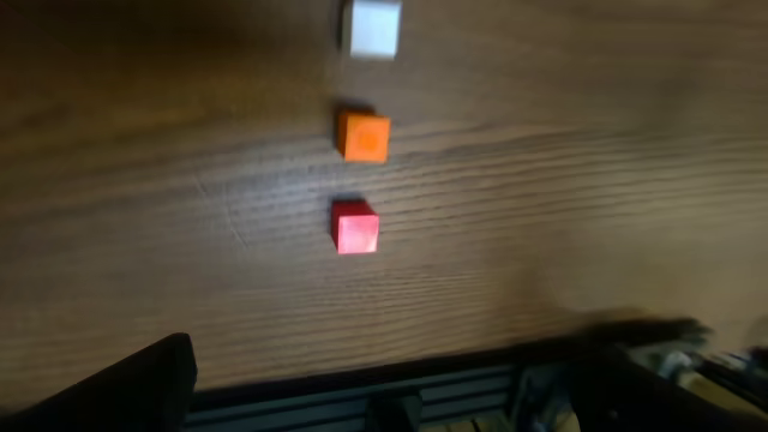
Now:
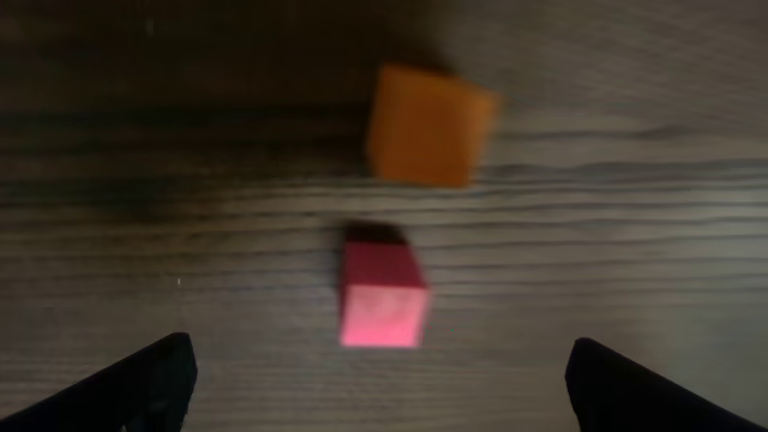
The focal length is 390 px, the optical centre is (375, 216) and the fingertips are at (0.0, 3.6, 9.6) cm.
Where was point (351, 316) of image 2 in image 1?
[343, 239]
